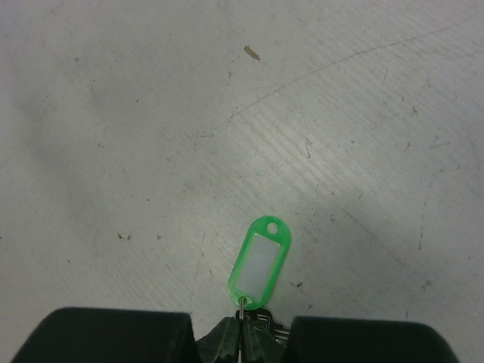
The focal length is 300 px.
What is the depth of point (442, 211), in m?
0.130
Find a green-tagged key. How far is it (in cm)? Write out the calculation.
Position in the image: (261, 262)
Edges: (244, 298), (276, 218)
Apparent span = sqrt((276 - 244)**2 + (298 - 218)**2) = 86 px
Physical span ~ 4.3 cm
Distance = focal length * physical span / apparent span = 300 * 4.3 / 86 = 15.0 cm
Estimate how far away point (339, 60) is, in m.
0.148
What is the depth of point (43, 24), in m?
0.208
